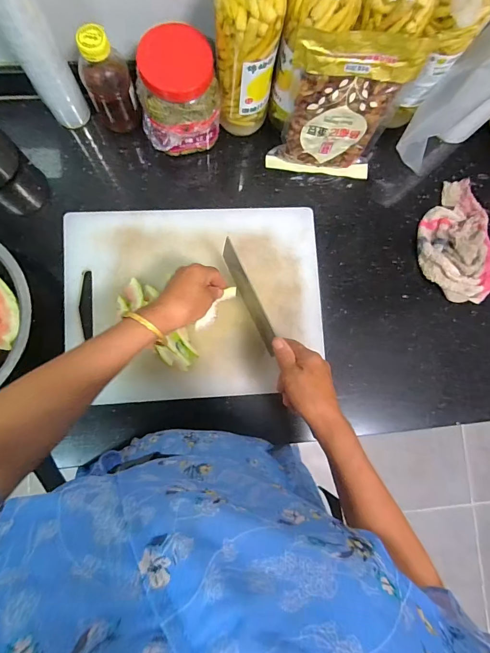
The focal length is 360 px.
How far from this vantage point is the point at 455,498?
139.8 centimetres

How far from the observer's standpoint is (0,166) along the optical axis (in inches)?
21.26

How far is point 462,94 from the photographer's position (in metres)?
0.520

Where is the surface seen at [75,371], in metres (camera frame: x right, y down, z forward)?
(-0.156, 0.042, 0.333)

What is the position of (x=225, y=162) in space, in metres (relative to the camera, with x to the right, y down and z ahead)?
(-0.036, -0.301, 0.663)

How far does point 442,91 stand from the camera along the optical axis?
20.73 inches

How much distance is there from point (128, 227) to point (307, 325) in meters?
0.314

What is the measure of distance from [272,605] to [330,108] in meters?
0.559

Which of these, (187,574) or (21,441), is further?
(21,441)

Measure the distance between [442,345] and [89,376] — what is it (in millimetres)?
539

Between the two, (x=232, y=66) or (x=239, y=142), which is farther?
(x=239, y=142)

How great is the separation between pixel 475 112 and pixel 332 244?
29.0 cm

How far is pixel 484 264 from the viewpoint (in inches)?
23.01

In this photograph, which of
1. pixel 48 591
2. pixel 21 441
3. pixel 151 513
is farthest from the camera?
pixel 21 441

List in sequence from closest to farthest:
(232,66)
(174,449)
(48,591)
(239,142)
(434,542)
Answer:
(48,591) < (174,449) < (232,66) < (239,142) < (434,542)

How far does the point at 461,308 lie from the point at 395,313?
0.383ft

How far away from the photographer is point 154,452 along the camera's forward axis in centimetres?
40.0

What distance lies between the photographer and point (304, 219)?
58.3cm

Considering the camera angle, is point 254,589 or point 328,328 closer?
point 254,589

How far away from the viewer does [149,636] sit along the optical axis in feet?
0.465

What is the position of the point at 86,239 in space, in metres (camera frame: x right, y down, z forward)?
(-0.238, -0.130, 0.544)

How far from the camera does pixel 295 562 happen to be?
171 millimetres

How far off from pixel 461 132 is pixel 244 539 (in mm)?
728
